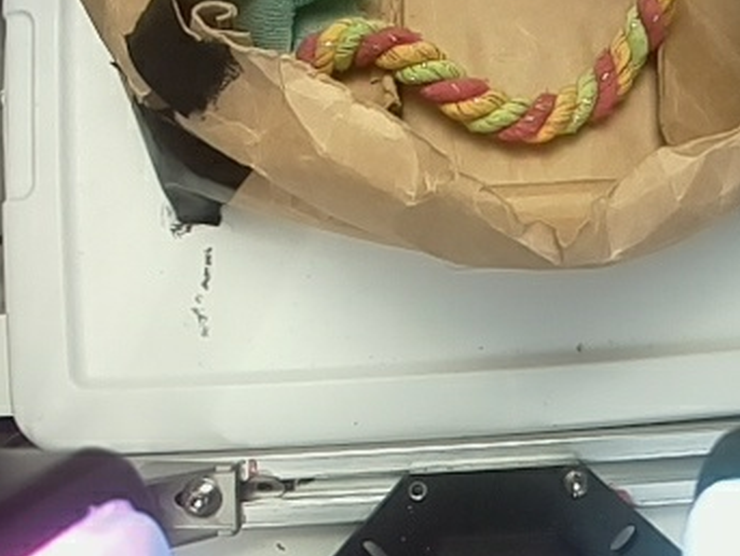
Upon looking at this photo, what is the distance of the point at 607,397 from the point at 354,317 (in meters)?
0.104

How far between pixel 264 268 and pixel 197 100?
11.0 centimetres

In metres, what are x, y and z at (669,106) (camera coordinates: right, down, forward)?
(0.118, -0.067, 0.271)

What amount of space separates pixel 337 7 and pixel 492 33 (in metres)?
0.064

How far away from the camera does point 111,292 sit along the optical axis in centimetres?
29.6

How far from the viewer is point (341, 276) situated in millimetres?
287

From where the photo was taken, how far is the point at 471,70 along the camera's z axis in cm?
28.6

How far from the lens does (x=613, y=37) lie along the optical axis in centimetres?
28.1

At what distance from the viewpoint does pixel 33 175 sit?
30.2 centimetres

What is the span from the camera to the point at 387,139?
0.568 feet

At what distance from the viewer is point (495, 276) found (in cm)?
28.1

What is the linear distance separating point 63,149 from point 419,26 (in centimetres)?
15.9

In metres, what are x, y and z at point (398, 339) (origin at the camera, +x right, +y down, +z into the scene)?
(0.011, 0.024, 0.284)

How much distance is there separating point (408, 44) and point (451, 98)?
0.085 ft

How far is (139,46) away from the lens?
18.3cm

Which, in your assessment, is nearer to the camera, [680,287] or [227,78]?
[227,78]

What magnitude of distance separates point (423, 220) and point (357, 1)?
0.144m

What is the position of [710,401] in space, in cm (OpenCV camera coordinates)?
(13.3, 4.9, 27.2)

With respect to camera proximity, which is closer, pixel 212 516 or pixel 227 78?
pixel 227 78

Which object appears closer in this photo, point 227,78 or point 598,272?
point 227,78

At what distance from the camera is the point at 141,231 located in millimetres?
296
